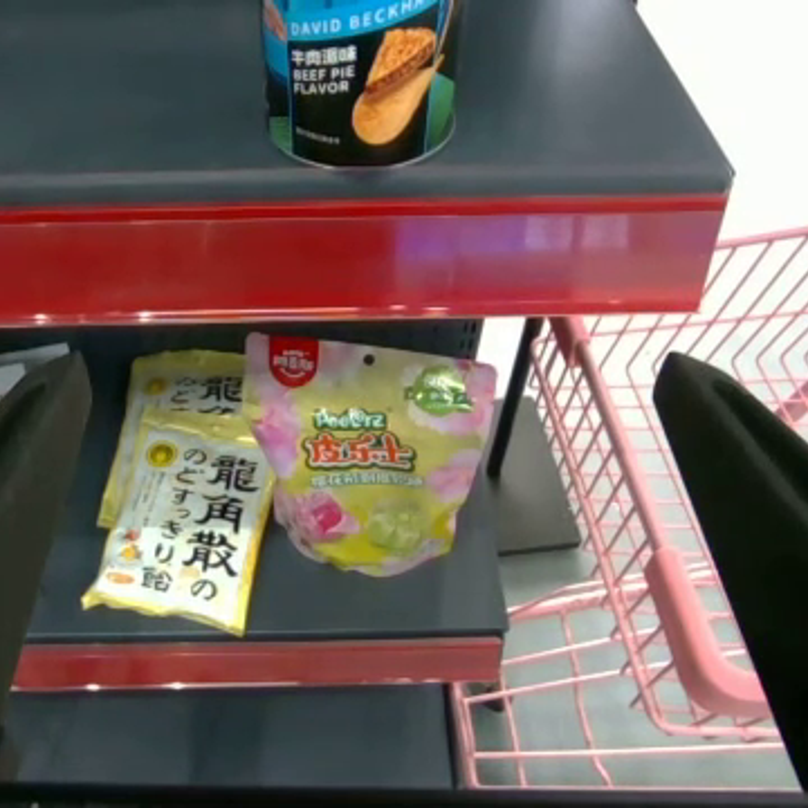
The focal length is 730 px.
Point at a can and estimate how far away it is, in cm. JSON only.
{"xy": [362, 54], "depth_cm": 22.1}
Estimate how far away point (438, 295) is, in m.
0.277
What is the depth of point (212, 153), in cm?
26.2
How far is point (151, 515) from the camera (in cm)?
62.0
